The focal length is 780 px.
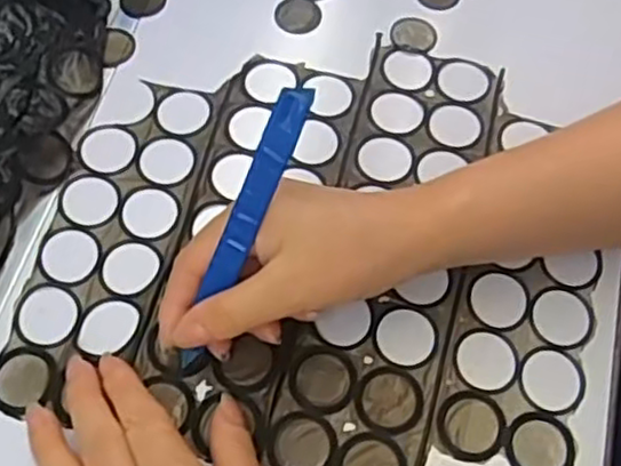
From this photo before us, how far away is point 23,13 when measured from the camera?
17.27 inches

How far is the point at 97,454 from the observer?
1.115ft

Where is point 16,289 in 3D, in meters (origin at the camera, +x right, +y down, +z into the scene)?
(-0.148, 0.028, 0.395)

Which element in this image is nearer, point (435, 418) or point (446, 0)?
point (435, 418)

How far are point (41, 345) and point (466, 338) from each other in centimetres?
20.8

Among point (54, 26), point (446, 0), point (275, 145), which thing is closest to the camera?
point (275, 145)

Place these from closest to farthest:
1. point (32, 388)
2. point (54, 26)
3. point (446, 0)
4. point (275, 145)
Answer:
point (275, 145)
point (32, 388)
point (54, 26)
point (446, 0)

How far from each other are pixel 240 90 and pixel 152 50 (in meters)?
0.059

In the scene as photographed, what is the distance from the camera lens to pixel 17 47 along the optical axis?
42.8cm

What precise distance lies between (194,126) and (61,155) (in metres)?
0.074

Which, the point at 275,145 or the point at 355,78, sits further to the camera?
the point at 355,78

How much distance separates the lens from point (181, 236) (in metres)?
0.410

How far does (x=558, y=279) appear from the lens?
407 mm

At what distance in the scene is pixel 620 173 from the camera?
13.79 inches

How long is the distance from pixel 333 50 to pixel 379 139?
6.7 cm

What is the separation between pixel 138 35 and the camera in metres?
0.469

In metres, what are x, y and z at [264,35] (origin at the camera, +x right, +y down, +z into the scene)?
(-0.027, -0.118, 0.470)

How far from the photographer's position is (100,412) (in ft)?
1.156

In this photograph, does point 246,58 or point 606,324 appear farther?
point 246,58

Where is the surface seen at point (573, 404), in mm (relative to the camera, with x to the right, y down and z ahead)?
(127, 83, 377)

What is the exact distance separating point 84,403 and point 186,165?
5.52 inches

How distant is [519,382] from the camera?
0.382 metres

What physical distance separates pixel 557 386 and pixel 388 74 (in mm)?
201
